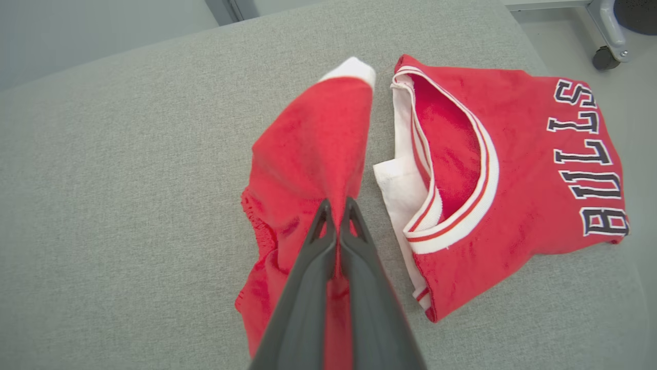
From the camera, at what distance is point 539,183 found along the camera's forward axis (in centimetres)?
20.4

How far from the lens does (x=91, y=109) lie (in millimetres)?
309

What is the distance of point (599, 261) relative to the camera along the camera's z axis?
0.693 ft

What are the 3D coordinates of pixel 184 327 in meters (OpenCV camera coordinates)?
(-0.128, 0.130, 0.224)

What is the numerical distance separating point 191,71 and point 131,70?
95 mm

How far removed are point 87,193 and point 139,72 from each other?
0.17 meters

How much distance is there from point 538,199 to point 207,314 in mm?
300

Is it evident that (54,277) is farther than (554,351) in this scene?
Yes

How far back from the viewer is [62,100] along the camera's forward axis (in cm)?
32.5

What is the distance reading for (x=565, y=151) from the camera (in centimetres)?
21.5

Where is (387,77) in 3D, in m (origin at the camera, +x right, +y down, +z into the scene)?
(0.067, -0.116, 0.275)

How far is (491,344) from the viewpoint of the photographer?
0.20m

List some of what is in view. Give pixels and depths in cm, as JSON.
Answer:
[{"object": "folded red jersey", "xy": [513, 170], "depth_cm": 20.5}]

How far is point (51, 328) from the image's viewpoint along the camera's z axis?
9.26 inches

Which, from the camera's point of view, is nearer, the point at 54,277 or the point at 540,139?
the point at 540,139

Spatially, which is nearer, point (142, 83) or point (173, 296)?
point (173, 296)

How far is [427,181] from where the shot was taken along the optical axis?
0.695ft

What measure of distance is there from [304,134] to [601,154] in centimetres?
28.2
